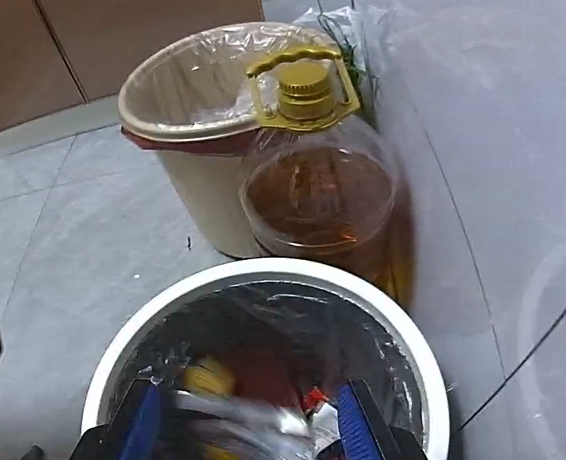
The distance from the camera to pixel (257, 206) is 41.6 cm.
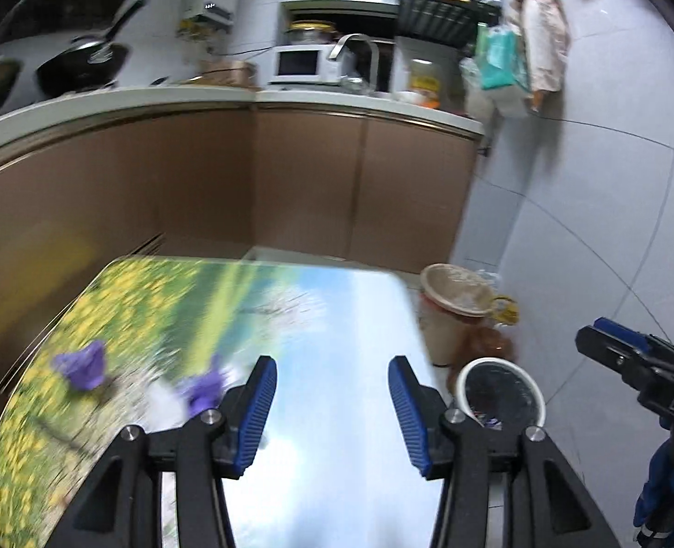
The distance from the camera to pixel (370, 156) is 102.4 cm.
